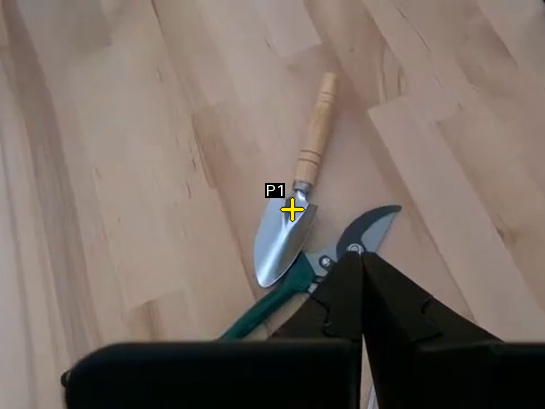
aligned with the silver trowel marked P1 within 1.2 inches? no
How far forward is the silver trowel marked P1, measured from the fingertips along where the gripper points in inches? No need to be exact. 7 inches
